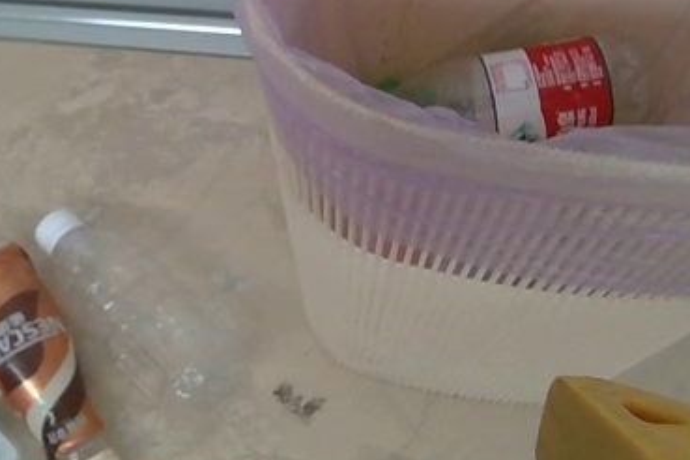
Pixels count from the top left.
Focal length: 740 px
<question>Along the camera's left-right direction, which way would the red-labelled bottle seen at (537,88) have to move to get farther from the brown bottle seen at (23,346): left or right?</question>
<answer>right</answer>
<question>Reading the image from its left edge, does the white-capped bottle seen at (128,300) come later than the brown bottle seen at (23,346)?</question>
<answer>yes</answer>
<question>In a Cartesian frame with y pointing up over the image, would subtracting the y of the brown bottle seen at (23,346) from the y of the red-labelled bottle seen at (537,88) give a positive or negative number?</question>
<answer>positive</answer>
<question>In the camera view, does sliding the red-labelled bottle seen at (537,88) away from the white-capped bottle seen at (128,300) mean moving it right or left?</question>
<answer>right</answer>
